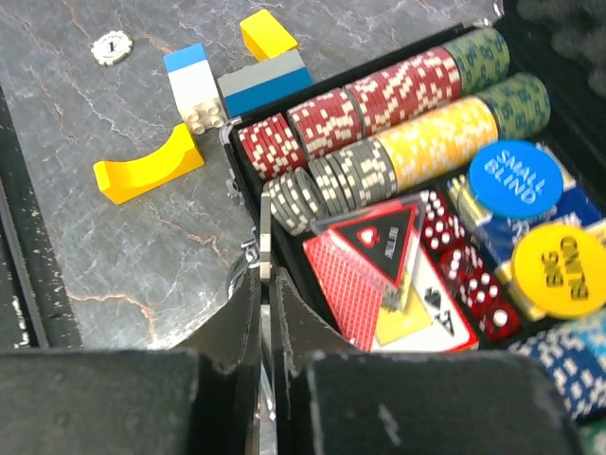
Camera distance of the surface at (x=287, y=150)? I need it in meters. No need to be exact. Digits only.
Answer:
0.26
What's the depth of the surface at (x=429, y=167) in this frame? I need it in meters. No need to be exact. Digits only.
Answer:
0.25
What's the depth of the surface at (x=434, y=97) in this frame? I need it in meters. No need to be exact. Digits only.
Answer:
0.27
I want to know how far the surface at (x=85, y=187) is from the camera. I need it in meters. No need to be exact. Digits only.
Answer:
0.31
